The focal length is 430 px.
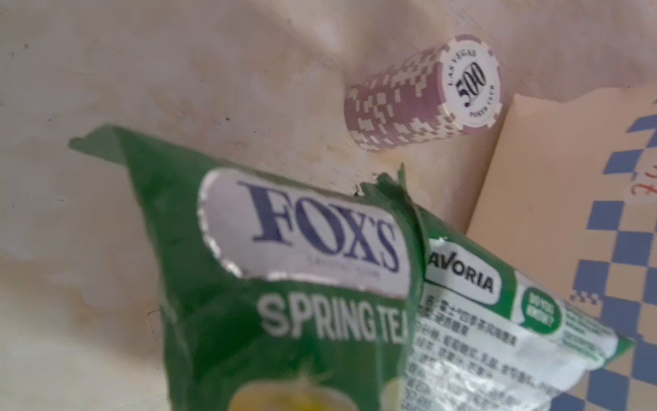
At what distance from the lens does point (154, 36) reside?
7.10 inches

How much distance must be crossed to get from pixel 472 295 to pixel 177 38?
6.25 inches

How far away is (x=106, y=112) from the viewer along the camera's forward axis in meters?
0.170

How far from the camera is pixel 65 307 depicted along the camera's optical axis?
16.2 cm

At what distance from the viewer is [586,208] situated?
7.26 inches

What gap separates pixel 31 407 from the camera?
15.7cm

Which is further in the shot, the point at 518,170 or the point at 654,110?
the point at 518,170

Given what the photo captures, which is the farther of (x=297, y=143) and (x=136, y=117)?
(x=297, y=143)

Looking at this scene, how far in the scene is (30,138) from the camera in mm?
156

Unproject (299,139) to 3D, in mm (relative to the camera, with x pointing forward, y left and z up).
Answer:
(216, 15, 32)

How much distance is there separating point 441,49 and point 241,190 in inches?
5.66

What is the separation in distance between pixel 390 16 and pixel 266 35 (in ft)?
0.264

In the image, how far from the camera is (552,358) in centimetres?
10.4

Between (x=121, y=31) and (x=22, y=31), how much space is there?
0.036m

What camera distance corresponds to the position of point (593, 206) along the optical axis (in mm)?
182

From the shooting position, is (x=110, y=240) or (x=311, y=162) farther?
(x=311, y=162)

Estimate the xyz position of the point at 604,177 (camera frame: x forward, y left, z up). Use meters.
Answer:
(0.185, -0.111, 0.011)

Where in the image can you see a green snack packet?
[293,356]
